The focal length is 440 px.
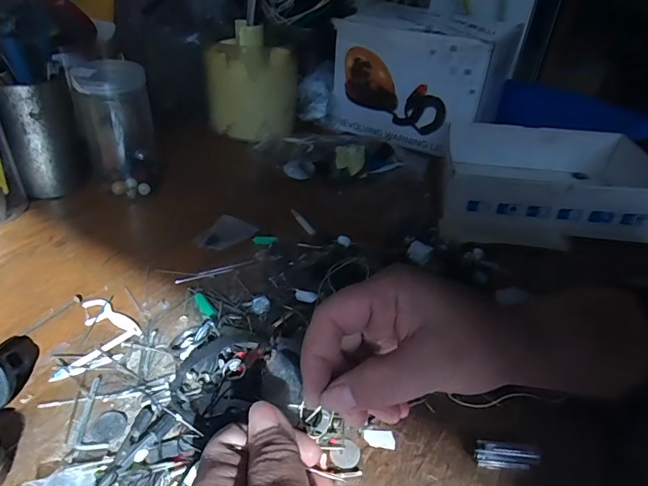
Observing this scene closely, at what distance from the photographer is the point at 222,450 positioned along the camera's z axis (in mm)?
170

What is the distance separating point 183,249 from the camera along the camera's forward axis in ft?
1.31

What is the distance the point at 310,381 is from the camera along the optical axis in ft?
0.65

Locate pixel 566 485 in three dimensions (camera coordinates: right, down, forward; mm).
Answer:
(128, 128, 232)

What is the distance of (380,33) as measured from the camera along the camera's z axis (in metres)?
0.53

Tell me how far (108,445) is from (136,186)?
287 mm

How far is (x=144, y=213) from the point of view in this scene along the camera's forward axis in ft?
1.47

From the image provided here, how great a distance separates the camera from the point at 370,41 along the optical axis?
548 millimetres

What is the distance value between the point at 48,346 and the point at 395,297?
9.73 inches

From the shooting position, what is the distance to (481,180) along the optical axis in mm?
424

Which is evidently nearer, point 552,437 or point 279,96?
point 552,437

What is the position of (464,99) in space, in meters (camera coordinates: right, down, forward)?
(0.166, -0.171, 0.528)

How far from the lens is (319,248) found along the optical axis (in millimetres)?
403

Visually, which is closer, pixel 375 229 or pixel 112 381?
pixel 112 381

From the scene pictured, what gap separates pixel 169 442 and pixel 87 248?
22.3cm

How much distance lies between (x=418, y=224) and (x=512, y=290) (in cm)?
10.8

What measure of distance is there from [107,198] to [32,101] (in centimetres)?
10.5

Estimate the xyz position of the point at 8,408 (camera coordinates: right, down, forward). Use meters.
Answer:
(-0.190, 0.099, 0.262)

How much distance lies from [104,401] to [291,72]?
48.3cm

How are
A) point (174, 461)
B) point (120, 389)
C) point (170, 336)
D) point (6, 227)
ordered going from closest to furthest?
point (174, 461)
point (120, 389)
point (170, 336)
point (6, 227)

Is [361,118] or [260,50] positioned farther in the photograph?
[361,118]

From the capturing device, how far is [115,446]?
245mm

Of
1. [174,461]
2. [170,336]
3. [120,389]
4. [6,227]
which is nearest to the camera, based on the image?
[174,461]
